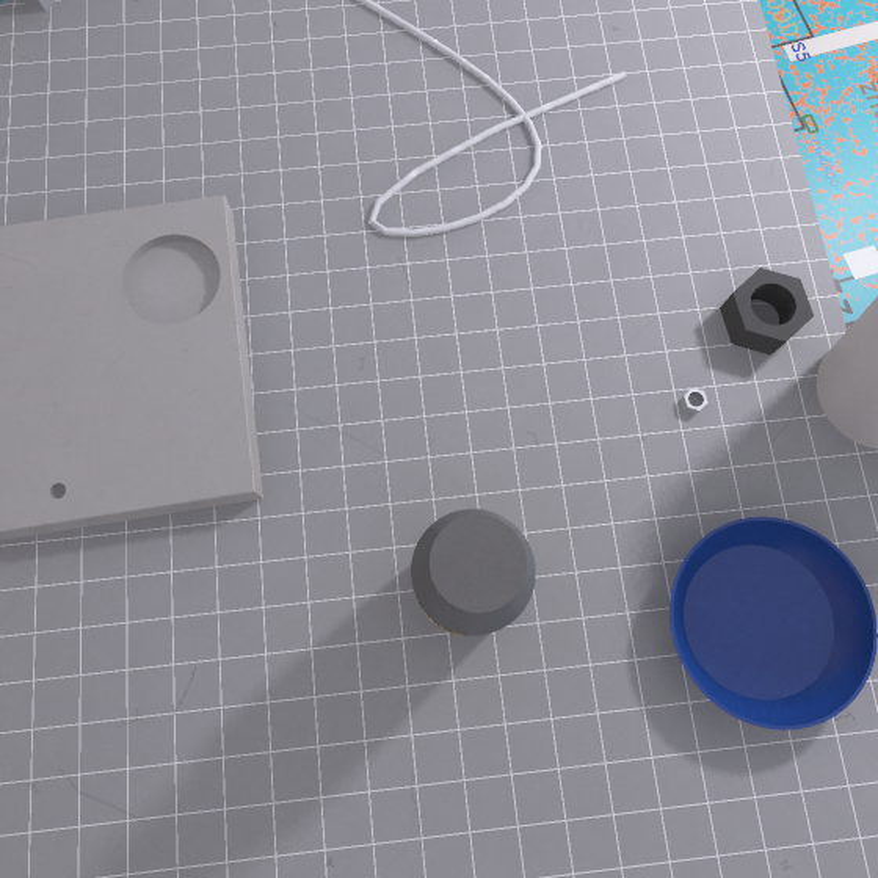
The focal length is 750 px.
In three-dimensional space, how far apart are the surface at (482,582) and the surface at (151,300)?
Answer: 21.3 cm
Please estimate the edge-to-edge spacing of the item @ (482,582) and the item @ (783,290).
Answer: 14.5 cm
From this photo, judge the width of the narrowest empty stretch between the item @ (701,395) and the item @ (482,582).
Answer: 10.5 cm
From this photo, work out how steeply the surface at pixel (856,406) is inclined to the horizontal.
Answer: 82 degrees
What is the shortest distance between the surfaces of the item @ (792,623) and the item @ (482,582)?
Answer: 6.1 cm
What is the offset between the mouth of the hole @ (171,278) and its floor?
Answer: 0.6 cm
